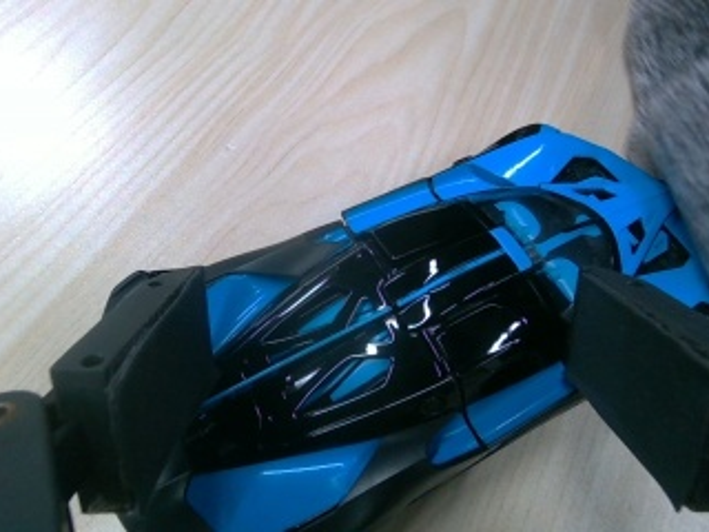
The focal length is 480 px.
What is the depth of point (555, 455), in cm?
11.7
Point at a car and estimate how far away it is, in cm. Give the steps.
Location: (391, 318)
Edge pixels: (367, 203), (480, 459)
Span in pixels = √((480 − 367)² + (459 − 203)²) = 280 px
True span ≈ 6.4 cm
Depth = focal length × true span / span in pixels = 480 × 6.4 / 280 = 11.0 cm
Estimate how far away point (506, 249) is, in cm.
11.2
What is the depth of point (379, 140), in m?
0.167
